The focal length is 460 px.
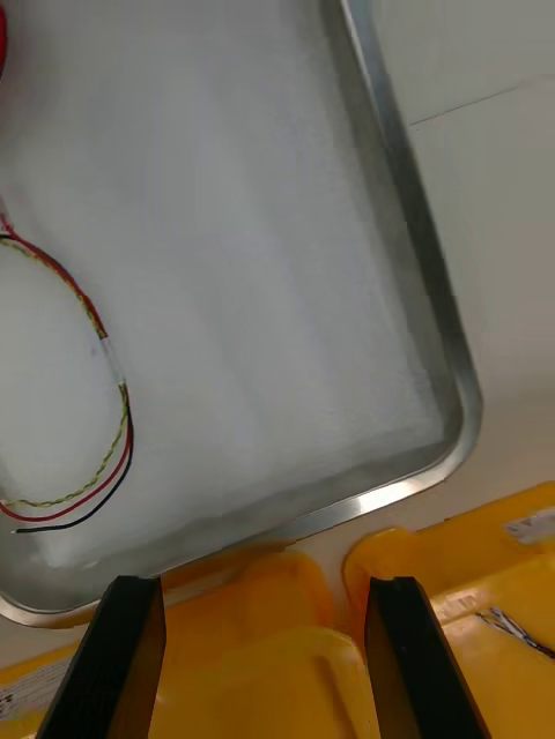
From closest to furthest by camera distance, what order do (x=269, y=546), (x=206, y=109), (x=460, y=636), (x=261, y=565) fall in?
1. (x=206, y=109)
2. (x=269, y=546)
3. (x=261, y=565)
4. (x=460, y=636)

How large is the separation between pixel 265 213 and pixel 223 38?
7.5 centimetres

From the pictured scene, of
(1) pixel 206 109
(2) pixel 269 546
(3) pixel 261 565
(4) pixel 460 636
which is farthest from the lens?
(4) pixel 460 636

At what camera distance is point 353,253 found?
0.730ft

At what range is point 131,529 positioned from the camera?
0.241 metres

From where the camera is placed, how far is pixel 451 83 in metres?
0.214

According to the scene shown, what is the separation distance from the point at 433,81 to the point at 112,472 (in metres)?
0.247

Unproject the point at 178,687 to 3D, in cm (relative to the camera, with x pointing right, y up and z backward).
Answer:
(-3.8, -13.6, -19.2)

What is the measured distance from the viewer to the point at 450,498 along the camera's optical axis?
0.858ft

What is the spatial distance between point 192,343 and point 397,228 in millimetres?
113

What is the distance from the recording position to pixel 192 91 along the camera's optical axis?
7.86 inches

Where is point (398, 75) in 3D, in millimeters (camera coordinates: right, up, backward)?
(61, 137, -210)

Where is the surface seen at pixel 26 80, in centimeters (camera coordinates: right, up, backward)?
(-10.3, 12.3, -19.2)

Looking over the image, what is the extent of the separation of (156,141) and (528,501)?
0.888 feet

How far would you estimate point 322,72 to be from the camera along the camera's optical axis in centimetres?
20.4

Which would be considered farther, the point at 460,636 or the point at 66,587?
the point at 460,636

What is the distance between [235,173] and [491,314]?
0.492 feet

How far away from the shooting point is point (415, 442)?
24.3 cm

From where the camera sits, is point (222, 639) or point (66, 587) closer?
point (222, 639)

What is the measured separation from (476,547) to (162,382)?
181mm

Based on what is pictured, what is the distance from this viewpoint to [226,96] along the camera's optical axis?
0.201m

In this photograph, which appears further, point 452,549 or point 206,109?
point 452,549

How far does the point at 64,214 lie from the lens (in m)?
0.206
